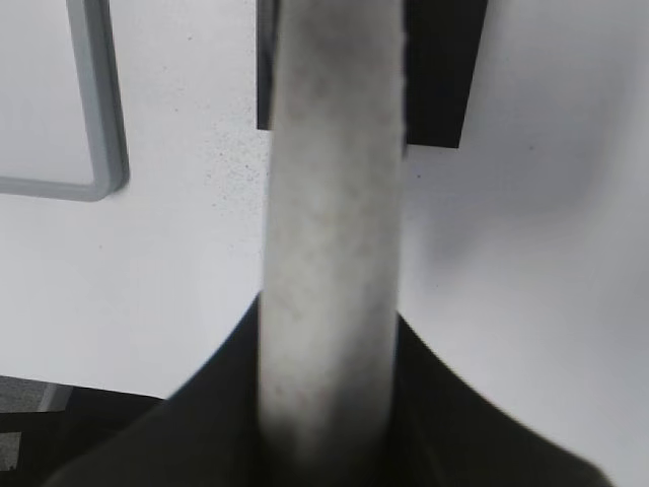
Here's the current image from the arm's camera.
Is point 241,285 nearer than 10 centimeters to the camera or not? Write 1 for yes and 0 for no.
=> 0
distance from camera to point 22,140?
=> Roughly 20.2 centimeters
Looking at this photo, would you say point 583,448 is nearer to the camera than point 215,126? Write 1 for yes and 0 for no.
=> 0
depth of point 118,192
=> Roughly 21.4 centimeters
